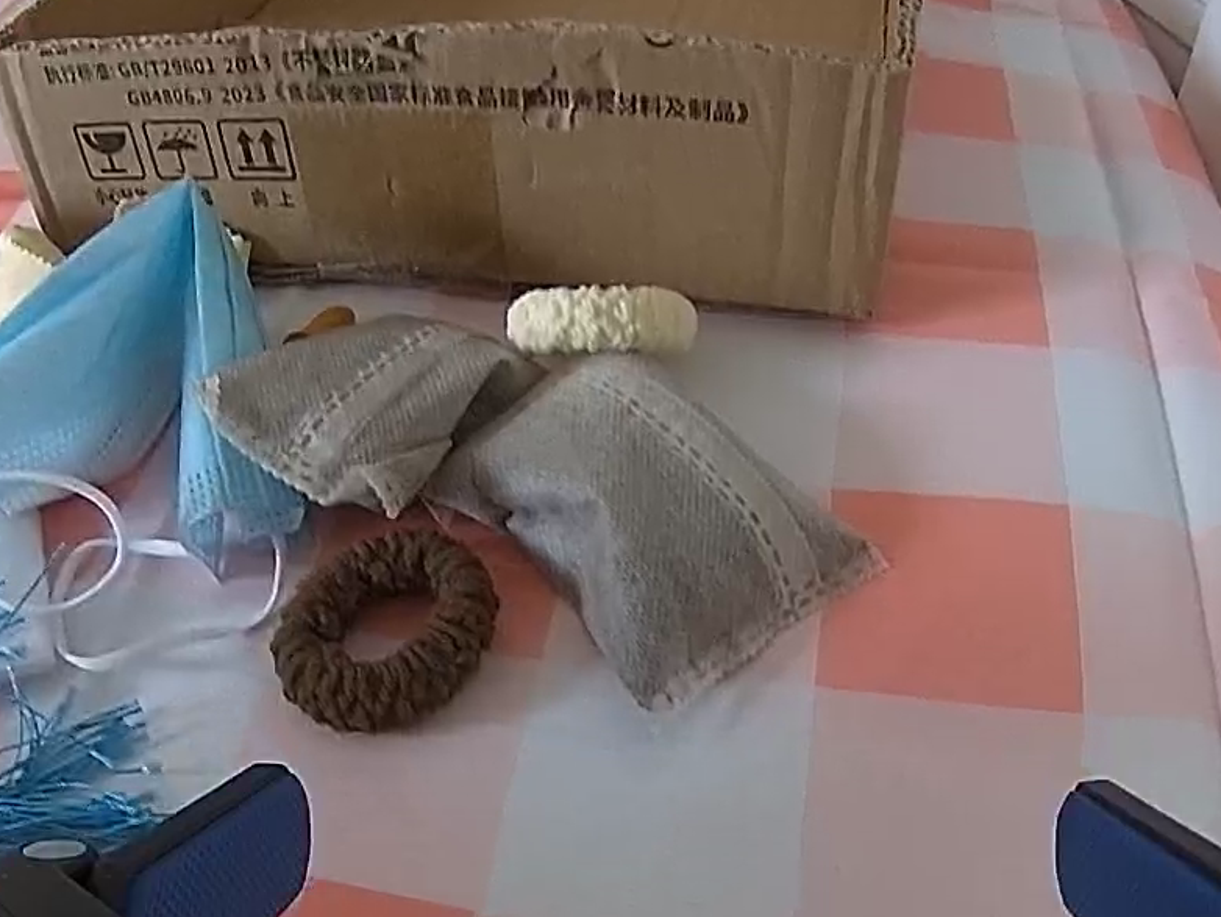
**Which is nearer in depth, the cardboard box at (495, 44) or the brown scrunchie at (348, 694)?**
Weighing the cardboard box at (495, 44) against the brown scrunchie at (348, 694) for camera distance, the nearer is the brown scrunchie.

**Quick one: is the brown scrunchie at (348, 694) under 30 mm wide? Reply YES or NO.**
NO.

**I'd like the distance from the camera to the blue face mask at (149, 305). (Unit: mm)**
The blue face mask at (149, 305) is at a depth of 243 mm.

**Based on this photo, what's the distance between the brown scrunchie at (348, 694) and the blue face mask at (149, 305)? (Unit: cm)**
The brown scrunchie at (348, 694) and the blue face mask at (149, 305) sit about 10.4 cm from each other.

